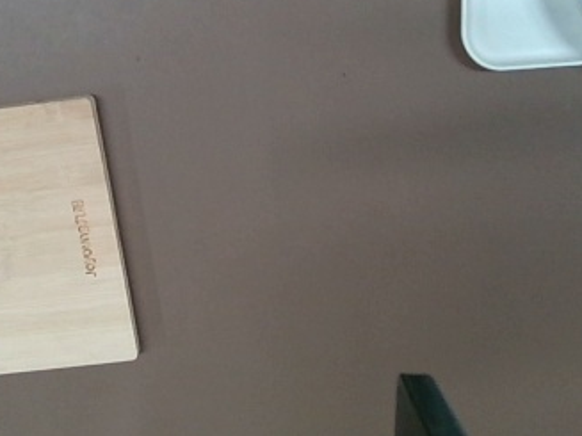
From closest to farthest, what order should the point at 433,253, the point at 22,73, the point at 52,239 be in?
1. the point at 22,73
2. the point at 52,239
3. the point at 433,253

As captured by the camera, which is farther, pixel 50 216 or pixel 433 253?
pixel 433 253

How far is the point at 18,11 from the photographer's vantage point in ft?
1.699

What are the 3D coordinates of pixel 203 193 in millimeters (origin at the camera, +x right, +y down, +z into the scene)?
(-75, -22, 584)

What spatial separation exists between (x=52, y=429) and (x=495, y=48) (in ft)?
1.714

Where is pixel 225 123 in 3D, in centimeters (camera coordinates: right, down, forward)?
(-5.5, -7.9, 56.5)

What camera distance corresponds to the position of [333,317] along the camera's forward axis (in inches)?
25.00

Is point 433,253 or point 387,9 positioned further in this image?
point 433,253

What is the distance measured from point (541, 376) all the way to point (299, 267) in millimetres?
253

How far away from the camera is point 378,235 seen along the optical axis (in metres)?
0.611

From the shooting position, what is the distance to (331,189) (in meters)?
0.593

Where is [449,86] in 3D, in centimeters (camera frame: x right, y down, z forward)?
(12.9, -10.9, 57.0)

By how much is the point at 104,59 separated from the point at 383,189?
257 millimetres

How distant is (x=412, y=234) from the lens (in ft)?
2.010

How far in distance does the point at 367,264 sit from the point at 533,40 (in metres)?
0.232

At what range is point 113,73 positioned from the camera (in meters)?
0.542

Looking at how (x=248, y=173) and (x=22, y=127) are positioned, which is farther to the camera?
(x=248, y=173)

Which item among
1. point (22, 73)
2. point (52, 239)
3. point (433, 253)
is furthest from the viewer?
point (433, 253)

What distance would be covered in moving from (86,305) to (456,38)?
0.384m

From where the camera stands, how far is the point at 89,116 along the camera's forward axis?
53.8 centimetres

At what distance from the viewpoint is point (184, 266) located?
60.6 cm

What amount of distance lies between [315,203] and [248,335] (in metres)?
0.138

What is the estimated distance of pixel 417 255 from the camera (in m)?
0.620
